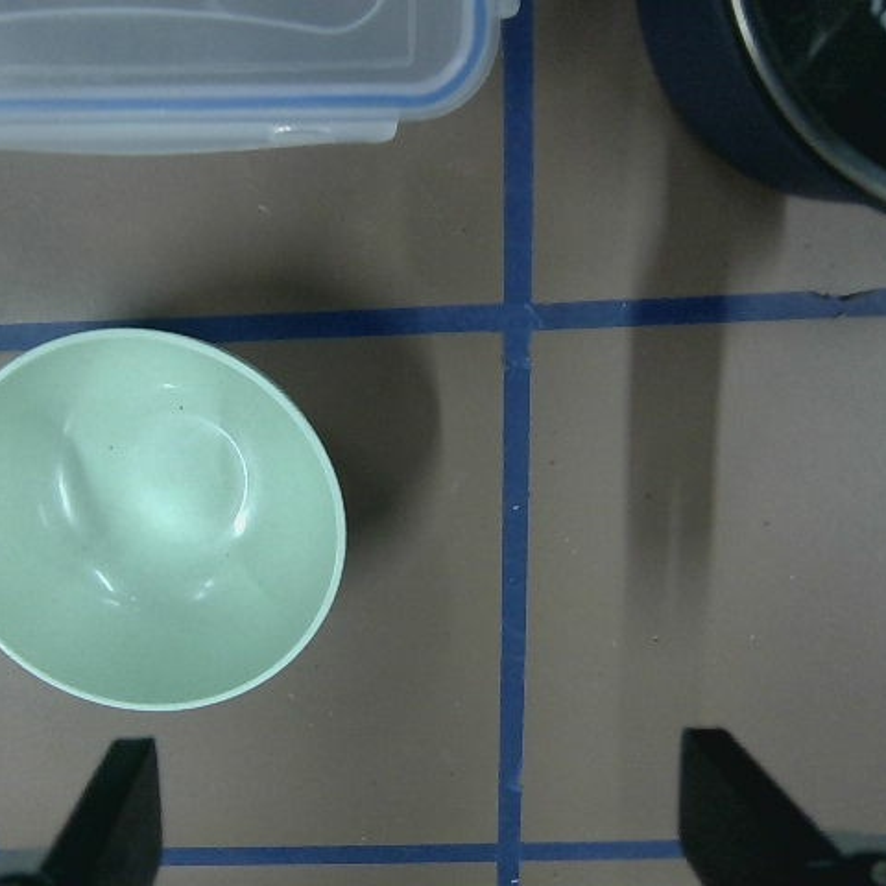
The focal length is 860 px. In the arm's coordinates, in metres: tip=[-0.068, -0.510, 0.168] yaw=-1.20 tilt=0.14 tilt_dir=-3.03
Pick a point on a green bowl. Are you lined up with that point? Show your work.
Green bowl: at (144, 526)
Where the gripper would land: (400, 489)
Offset right in the picture ~ -0.099 m
Offset up in the picture ~ -0.012 m
Picture right, in the arm's axes = (cos(yaw), sin(yaw)) = (cos(-1.20), sin(-1.20)) = (0.362, -0.932)
Picture up, in the arm's axes = (-sin(yaw), cos(yaw)) = (0.932, 0.362)
Move = offset right * picture right + offset up * picture up = -0.099 * (0.362, -0.932) + (-0.012) * (0.932, 0.362) = (-0.047, 0.088) m
Target = tip + move = (-0.068, -0.510) + (-0.047, 0.088) = (-0.115, -0.422) m
Length of the move = sqrt((-0.047)**2 + 0.088**2) = 0.100 m
Lined up (within 0.02 m)? 0.100 >= 0.02, so no
